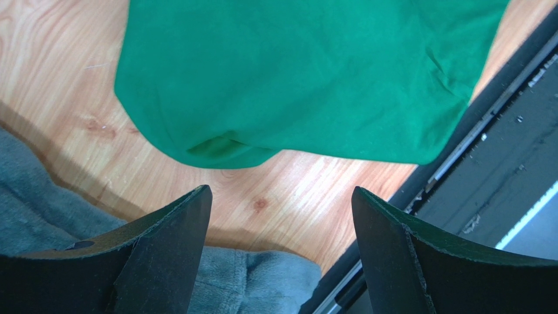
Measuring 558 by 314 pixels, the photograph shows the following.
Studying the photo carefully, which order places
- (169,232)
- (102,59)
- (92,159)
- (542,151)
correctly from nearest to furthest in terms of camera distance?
1. (169,232)
2. (102,59)
3. (92,159)
4. (542,151)

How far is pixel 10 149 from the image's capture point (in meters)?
0.219

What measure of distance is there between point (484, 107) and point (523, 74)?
0.055 metres

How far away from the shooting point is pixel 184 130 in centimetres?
22.0

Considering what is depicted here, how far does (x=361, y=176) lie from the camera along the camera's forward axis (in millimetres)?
306

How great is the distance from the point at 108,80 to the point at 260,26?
144 mm

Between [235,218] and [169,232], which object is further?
[235,218]

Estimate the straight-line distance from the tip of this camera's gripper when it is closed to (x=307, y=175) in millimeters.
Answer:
151

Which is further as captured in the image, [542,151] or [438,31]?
[542,151]

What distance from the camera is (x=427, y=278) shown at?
72 mm

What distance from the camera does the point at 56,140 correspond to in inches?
10.14

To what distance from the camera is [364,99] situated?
0.274 meters

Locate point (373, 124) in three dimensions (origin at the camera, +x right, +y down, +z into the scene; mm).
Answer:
(91, -35, 282)

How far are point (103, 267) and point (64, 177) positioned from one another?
268 mm

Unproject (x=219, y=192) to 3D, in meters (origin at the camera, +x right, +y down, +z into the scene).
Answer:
(-0.065, 0.034, 0.290)

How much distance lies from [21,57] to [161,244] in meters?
0.261

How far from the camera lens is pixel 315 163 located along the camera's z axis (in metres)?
0.295

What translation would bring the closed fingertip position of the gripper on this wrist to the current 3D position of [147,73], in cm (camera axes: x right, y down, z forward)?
(-9.9, -8.2, 5.7)

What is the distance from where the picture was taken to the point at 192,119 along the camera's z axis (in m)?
0.221

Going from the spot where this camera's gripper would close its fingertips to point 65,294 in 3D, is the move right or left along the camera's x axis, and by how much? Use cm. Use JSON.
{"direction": "left", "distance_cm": 4.1}

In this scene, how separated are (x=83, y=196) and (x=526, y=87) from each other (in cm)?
47.3

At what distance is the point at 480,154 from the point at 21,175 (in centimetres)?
43.5

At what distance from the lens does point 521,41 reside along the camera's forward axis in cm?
28.8

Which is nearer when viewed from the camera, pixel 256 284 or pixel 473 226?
pixel 256 284

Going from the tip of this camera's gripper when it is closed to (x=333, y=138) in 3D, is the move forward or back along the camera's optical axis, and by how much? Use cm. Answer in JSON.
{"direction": "forward", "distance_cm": 13.0}

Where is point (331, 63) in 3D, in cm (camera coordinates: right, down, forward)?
(4.4, -8.8, 25.8)

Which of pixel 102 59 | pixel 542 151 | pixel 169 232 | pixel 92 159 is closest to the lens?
pixel 169 232
